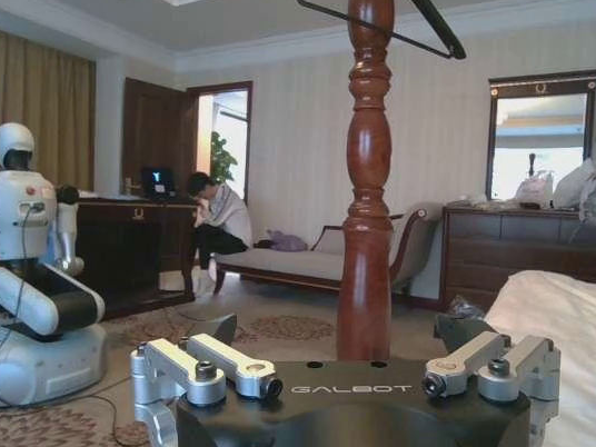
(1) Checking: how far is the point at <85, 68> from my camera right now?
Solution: 464.9 centimeters
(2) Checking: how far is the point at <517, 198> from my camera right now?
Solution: 300.1 centimeters
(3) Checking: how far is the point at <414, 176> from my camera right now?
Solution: 368.0 centimeters
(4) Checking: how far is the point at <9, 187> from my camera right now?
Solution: 187.9 centimeters
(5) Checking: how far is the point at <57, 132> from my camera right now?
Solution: 455.8 centimeters
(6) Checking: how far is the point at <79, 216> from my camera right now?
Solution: 263.6 centimeters
